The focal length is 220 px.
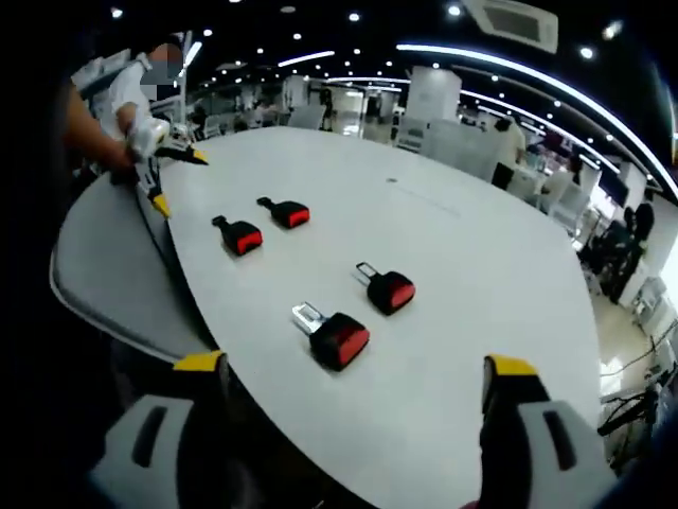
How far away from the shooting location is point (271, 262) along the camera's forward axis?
0.331 metres

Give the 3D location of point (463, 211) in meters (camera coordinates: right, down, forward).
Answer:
(0.339, -0.138, 0.576)

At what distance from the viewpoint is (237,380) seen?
191 millimetres

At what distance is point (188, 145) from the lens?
34.8 centimetres

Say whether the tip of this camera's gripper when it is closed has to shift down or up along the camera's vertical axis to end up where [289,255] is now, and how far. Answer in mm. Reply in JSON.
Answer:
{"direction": "up", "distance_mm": 68}

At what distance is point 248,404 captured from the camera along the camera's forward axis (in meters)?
0.180

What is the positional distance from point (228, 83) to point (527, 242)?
22.717ft

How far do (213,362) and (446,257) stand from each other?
397mm

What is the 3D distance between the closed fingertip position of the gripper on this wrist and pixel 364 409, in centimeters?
10.2

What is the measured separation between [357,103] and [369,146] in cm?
546.5

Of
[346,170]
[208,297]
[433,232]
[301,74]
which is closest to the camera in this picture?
[208,297]

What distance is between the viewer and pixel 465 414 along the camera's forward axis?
17.3 centimetres

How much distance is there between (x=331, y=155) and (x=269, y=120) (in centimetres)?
515.0

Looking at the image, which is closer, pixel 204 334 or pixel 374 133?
pixel 204 334

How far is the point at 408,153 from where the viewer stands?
3.774ft

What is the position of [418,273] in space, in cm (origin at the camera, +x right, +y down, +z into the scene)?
(11.6, 2.2, 34.6)

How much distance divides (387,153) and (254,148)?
67.6 cm

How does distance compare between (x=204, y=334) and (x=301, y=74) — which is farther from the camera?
(x=301, y=74)

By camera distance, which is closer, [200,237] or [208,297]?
[208,297]

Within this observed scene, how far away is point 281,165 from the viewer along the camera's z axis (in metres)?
0.720

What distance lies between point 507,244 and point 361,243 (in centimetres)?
39.5

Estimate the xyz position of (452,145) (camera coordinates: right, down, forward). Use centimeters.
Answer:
(59.7, -63.6, 103.9)

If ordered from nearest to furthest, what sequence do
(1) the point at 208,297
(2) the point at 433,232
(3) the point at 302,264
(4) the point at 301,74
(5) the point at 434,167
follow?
(1) the point at 208,297 → (3) the point at 302,264 → (2) the point at 433,232 → (5) the point at 434,167 → (4) the point at 301,74

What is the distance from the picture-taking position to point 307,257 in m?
0.350

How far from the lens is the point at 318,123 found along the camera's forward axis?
161.7 cm

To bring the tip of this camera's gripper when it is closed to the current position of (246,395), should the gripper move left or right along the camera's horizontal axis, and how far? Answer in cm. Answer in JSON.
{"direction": "left", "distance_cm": 10.8}

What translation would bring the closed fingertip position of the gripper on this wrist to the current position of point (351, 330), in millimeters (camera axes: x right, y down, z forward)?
(1, 11, 96)
